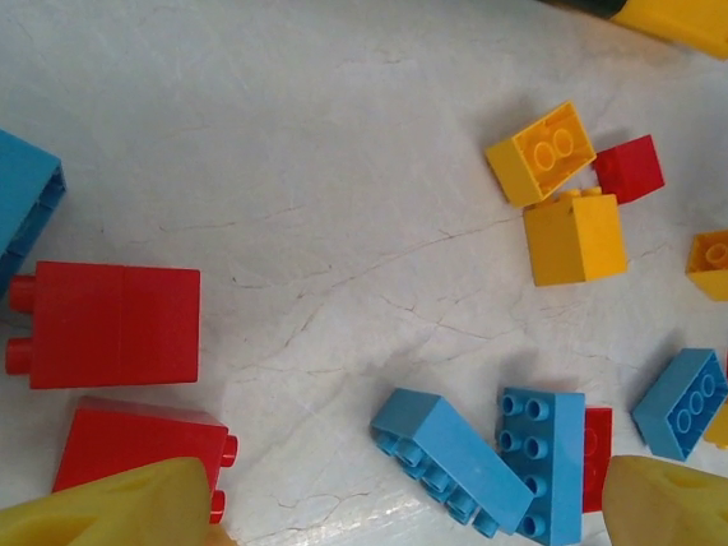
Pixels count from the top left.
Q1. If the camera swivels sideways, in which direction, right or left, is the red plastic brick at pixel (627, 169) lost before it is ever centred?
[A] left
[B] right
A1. [A] left

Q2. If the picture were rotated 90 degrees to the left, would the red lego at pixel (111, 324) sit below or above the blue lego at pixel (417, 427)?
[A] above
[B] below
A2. [B] below

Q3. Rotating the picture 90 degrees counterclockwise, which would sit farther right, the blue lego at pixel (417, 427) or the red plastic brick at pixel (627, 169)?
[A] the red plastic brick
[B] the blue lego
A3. [B] the blue lego

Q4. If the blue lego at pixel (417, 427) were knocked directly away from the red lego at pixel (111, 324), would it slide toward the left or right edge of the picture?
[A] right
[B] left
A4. [A] right

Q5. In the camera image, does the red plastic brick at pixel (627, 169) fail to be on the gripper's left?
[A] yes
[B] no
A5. [A] yes

